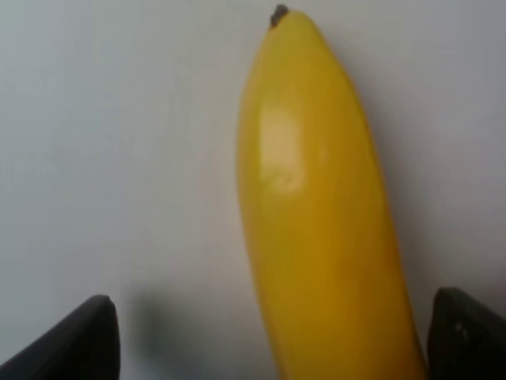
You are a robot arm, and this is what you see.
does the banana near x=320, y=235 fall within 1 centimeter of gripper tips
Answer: no
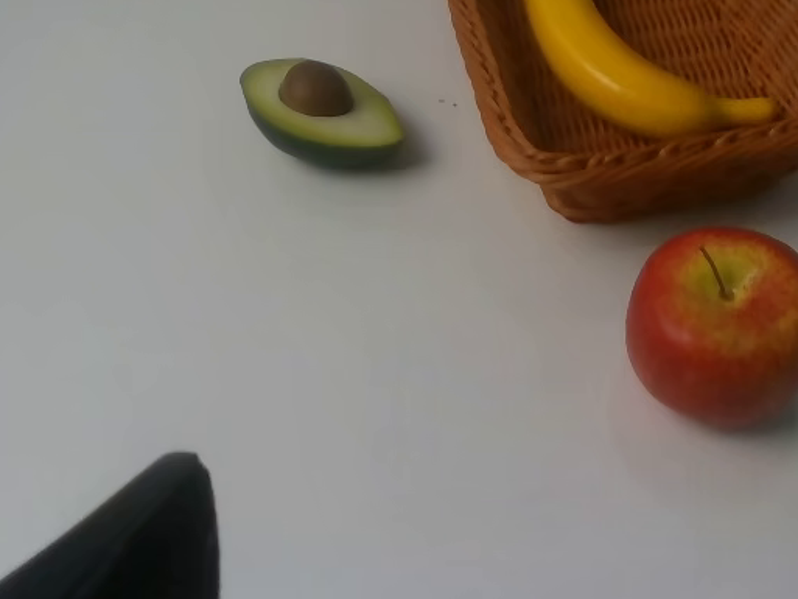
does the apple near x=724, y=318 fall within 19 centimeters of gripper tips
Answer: no
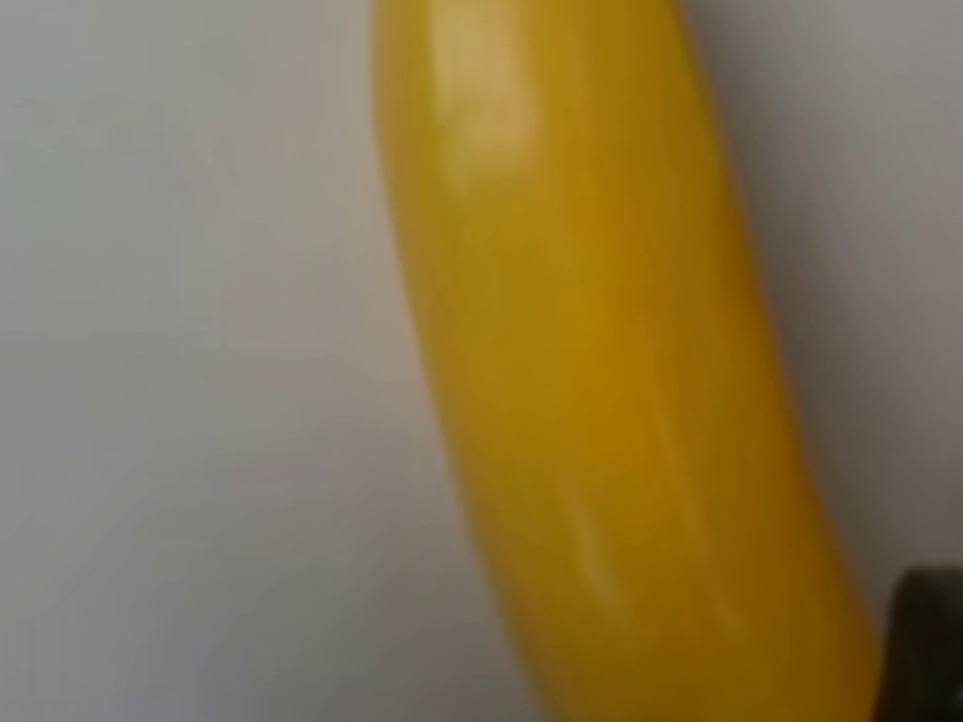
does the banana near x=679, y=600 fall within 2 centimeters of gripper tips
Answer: no
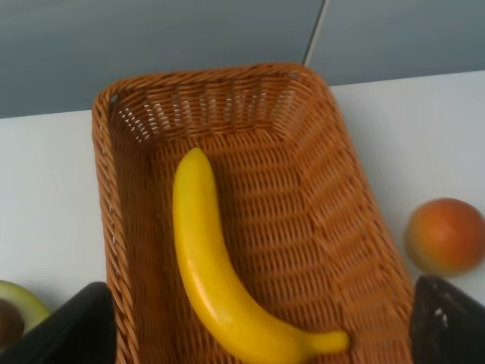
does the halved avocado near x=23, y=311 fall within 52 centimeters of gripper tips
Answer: yes
